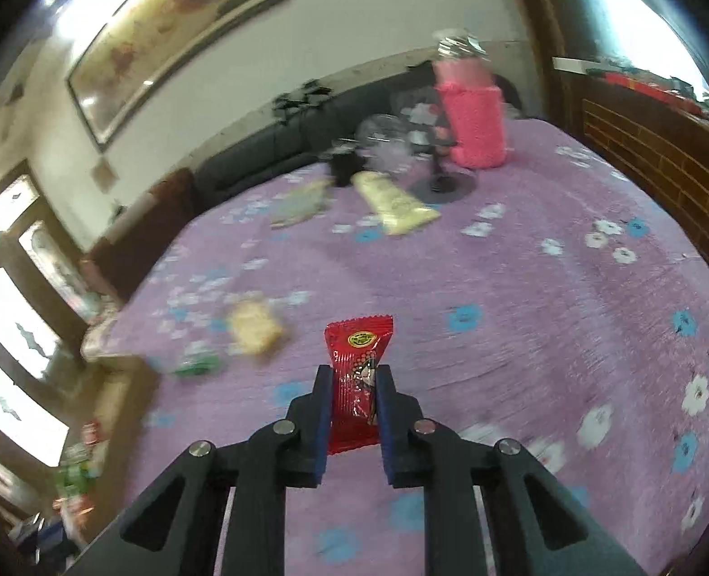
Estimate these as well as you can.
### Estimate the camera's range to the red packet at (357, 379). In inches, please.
4.3 inches.

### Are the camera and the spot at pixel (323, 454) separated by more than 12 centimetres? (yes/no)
No.

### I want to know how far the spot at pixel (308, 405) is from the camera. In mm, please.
86 millimetres.

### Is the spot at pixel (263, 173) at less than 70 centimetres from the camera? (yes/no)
No.

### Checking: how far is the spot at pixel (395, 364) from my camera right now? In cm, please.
16.7 centimetres.

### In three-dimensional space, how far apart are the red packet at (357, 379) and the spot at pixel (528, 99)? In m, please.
1.702 metres.

